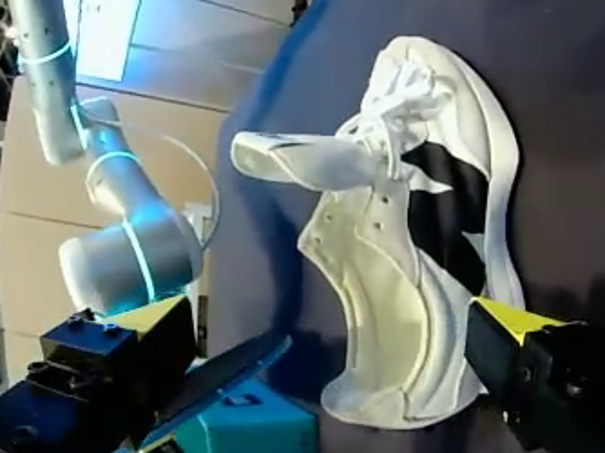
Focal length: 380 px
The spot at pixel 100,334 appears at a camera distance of 7.9cm.
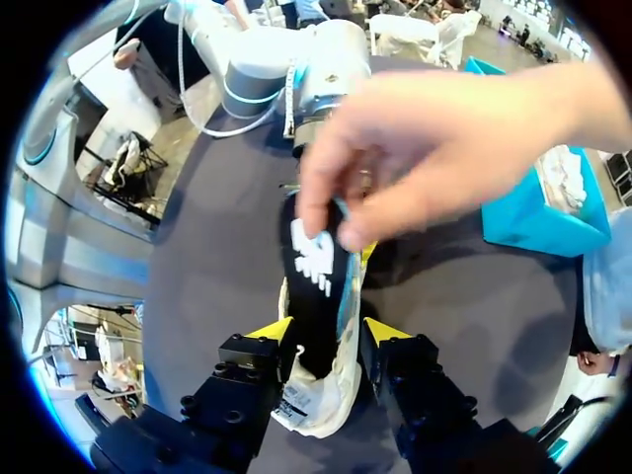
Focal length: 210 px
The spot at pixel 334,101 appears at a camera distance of 20.8cm.
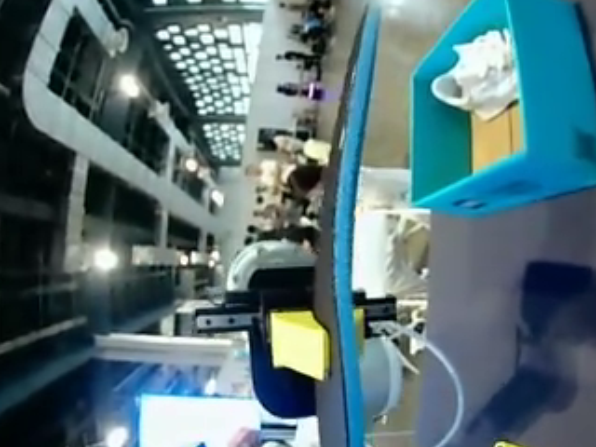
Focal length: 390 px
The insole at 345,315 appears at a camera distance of 12.5cm.
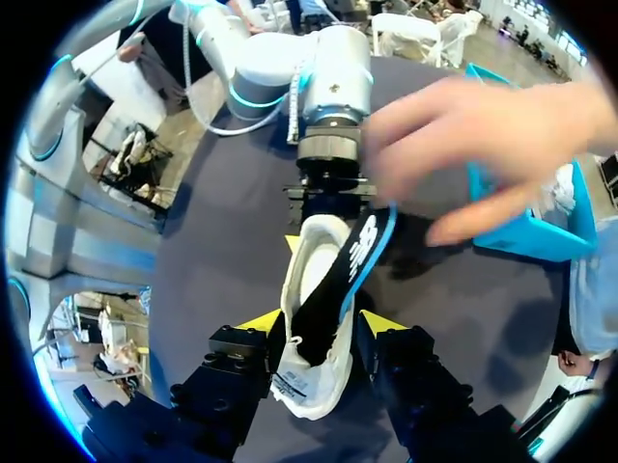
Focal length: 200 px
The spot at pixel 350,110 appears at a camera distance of 21.9cm.
